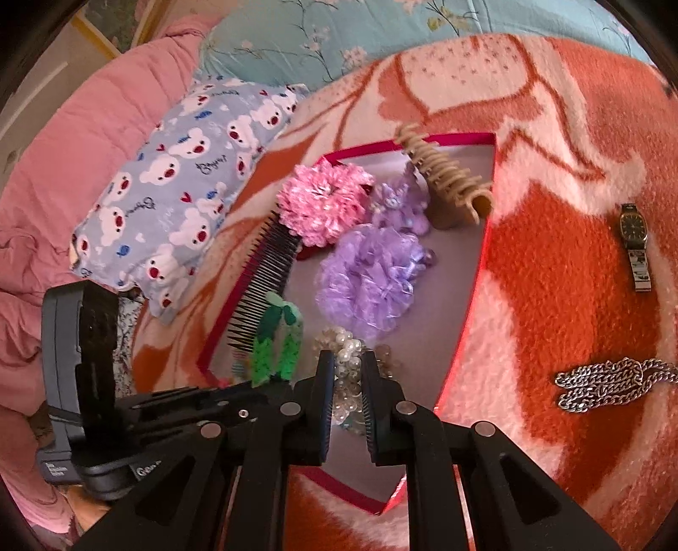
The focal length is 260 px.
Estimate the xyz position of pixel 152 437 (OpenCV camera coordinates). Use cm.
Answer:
(-8.9, 6.8, 8.2)

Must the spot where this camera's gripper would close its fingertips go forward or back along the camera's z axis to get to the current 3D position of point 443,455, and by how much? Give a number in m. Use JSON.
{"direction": "back", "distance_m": 0.074}

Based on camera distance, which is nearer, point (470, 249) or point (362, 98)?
point (470, 249)

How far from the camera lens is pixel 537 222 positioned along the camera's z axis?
0.492 feet

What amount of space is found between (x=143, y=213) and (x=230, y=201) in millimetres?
169

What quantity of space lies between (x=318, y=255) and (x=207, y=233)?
0.28m

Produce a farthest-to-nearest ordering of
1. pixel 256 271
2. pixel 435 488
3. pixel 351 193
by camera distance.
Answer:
pixel 256 271, pixel 351 193, pixel 435 488

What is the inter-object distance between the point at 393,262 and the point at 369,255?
1.9cm

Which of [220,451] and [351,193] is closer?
[220,451]

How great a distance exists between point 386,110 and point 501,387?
357 mm

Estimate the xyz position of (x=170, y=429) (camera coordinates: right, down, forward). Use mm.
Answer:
(-86, 68, 95)

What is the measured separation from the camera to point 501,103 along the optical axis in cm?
20.5

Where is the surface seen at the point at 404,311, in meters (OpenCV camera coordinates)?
(0.039, 0.013, 0.167)

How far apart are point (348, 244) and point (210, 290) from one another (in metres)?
0.24

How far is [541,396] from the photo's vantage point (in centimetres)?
10.6

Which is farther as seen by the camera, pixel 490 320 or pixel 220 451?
pixel 490 320

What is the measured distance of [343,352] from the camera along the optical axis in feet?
0.40

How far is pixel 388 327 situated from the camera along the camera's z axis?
0.518 feet

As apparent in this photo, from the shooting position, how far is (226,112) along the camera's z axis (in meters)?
0.37

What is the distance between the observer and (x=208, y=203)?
15.04 inches

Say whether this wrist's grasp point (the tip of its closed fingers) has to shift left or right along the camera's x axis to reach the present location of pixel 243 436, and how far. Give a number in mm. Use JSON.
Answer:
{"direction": "left", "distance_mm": 32}

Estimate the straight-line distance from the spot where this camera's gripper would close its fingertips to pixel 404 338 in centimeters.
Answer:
4.6

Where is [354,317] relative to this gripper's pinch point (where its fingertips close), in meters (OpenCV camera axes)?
(0.005, -0.020, 0.036)

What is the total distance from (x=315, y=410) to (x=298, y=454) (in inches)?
0.68

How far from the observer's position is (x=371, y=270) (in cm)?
16.1

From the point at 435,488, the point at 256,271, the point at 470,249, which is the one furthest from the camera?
the point at 256,271

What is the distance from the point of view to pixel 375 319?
6.15 inches
